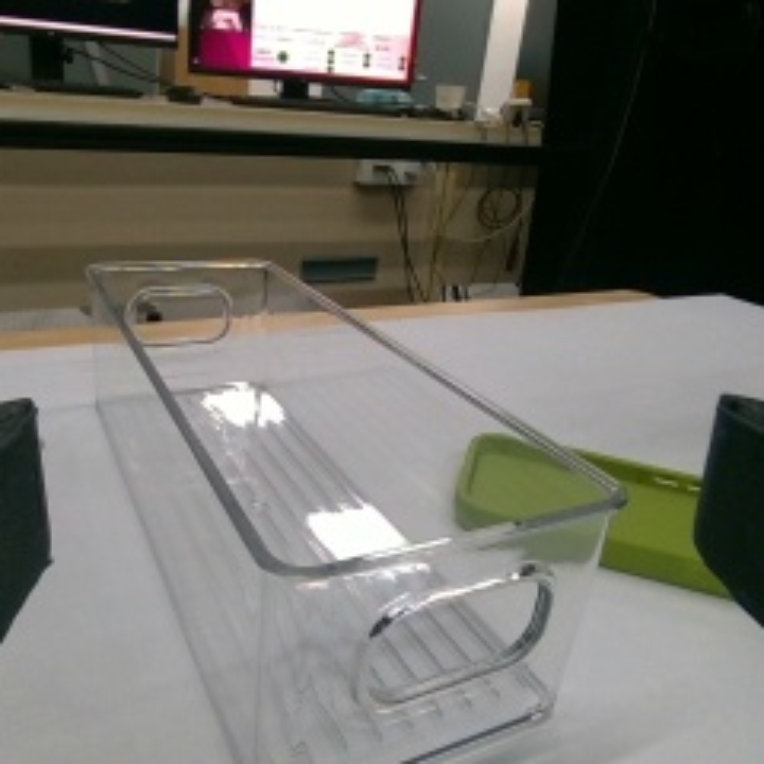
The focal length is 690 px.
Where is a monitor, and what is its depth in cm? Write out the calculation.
Pixel: (297, 42)
Endpoints: (189, 49), (415, 49)
Apparent size = 415 − 189 = 226 px
True size ≈ 62.0 cm
Distance = focal length × true size ÷ apparent size = 690 × 62.0 ÷ 226 = 189.3 cm
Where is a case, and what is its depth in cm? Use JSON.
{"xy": [377, 619], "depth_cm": 15.3}
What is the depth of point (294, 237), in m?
1.669
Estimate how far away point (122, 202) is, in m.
1.463
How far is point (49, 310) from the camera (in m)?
1.494
